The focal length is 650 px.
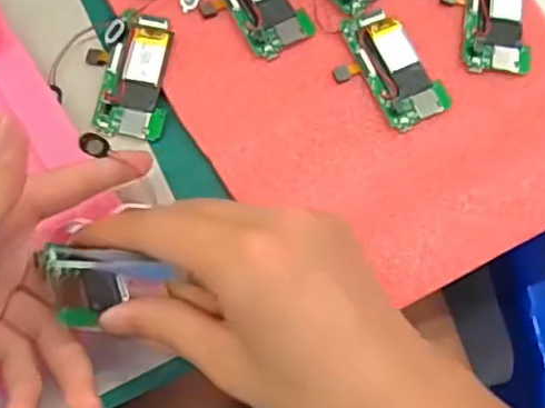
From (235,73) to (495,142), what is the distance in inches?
5.93

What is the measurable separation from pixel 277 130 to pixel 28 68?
0.145 metres

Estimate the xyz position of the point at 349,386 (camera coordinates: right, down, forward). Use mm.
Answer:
(29, 67, 241)

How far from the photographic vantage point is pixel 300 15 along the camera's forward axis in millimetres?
373

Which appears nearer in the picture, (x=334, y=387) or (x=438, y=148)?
(x=334, y=387)

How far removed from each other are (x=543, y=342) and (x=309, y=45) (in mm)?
420

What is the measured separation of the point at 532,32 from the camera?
0.368m

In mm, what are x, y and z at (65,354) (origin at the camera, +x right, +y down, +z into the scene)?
(-86, 62, 275)

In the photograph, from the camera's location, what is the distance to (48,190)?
27.7 centimetres

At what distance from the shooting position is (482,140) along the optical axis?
35.6cm

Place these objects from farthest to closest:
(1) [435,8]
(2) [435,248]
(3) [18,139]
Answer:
(1) [435,8] > (2) [435,248] > (3) [18,139]

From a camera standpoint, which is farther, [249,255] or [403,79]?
[403,79]

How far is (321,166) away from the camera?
352 millimetres

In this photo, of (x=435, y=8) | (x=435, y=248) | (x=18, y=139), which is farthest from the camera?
(x=435, y=8)

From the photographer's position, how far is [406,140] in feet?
1.167

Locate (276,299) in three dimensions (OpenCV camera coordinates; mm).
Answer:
(1, 34, 233)

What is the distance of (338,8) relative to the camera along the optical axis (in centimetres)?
37.5

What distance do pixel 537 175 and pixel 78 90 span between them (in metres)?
0.260

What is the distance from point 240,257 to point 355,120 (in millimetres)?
154

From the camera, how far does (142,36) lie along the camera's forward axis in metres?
0.366

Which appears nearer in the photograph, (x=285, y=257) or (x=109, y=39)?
(x=285, y=257)

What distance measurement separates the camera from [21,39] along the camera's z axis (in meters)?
0.371

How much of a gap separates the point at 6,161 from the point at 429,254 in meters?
0.213
